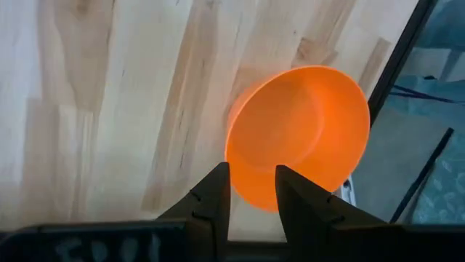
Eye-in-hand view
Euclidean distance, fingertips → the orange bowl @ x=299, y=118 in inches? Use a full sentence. The gap between the jaw tips and the orange bowl is about 4.7 in.
